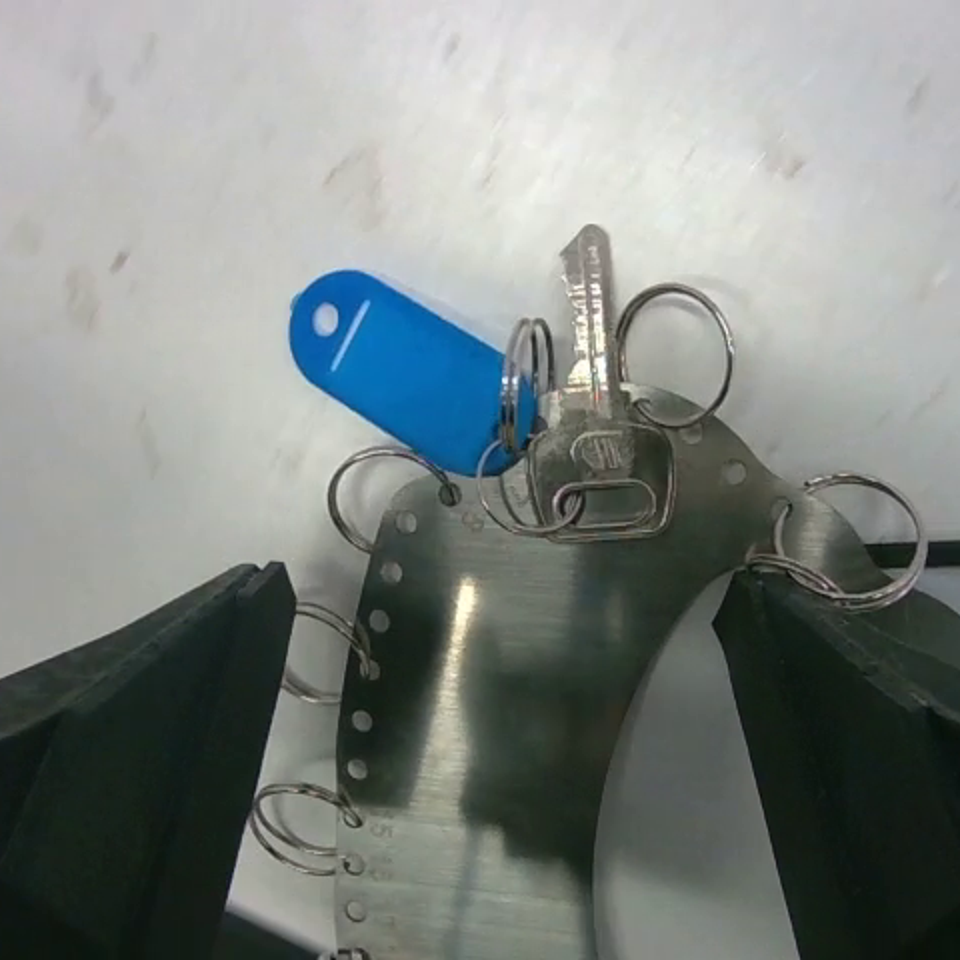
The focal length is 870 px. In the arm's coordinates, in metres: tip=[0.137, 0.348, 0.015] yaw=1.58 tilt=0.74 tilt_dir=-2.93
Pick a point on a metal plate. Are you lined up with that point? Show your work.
Metal plate: pixel (521, 625)
Going straight down, the gripper lands at: (509, 580)
Gap right in the picture ≈ 0.002 m
Gap up in the picture ≈ -0.008 m
Picture right, in the arm's axes = (cos(yaw), sin(yaw)) = (cos(1.58), sin(1.58)) = (-0.009, 1.000)
Picture up, in the arm's axes = (-sin(yaw), cos(yaw)) = (-1.000, -0.009)
Move = gap right × picture right + gap up × picture up = 0.002 × (-0.009, 1.000) + (-0.008) × (-1.000, -0.009) = (0.008, 0.002) m
New position = tip + move = (0.137, 0.348) + (0.008, 0.002) = (0.145, 0.350) m
Distance to move = √(0.008² + 0.002²) = 0.008 m
Lined up (within 0.02 m)? 0.008 < 0.02, so yes
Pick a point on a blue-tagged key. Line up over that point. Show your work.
Blue-tagged key: pixel (385, 355)
Going straight down, the gripper lands at: (509, 580)
Gap right in the picture ≈ -0.022 m
Gap up in the picture ≈ 0.039 m
Picture right, in the arm's axes = (cos(yaw), sin(yaw)) = (cos(1.58), sin(1.58)) = (-0.009, 1.000)
Picture up, in the arm's axes = (-sin(yaw), cos(yaw)) = (-1.000, -0.009)
Move = gap right × picture right + gap up × picture up = -0.022 × (-0.009, 1.000) + 0.039 × (-1.000, -0.009) = (-0.039, -0.022) m
New position = tip + move = (0.137, 0.348) + (-0.039, -0.022) = (0.098, 0.326) m
Distance to move = √((-0.039)² + (-0.022)²) = 0.045 m
Lined up already (within 0.02 m)? 0.045 ≥ 0.02, so no
